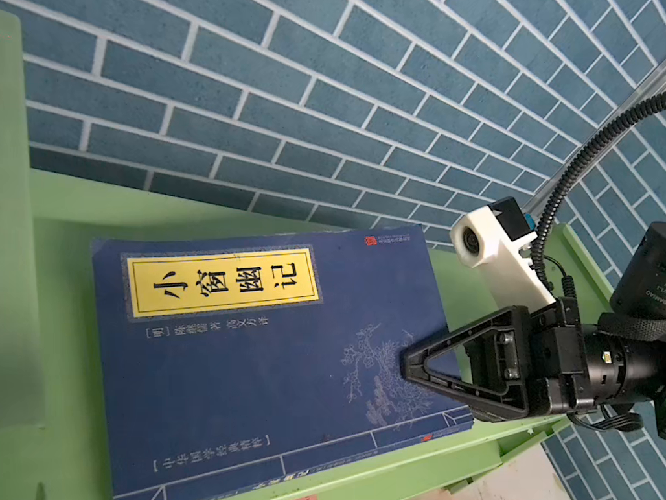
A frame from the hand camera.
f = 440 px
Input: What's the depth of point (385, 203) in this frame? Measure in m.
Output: 0.731 m.
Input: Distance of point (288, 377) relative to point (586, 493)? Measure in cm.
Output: 84.9 cm.
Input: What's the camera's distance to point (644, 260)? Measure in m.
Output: 0.233 m.
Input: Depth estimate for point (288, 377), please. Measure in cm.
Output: 22.6 cm.
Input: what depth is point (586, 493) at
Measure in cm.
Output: 75.1 cm.
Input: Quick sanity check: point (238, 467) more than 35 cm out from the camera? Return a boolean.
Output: False
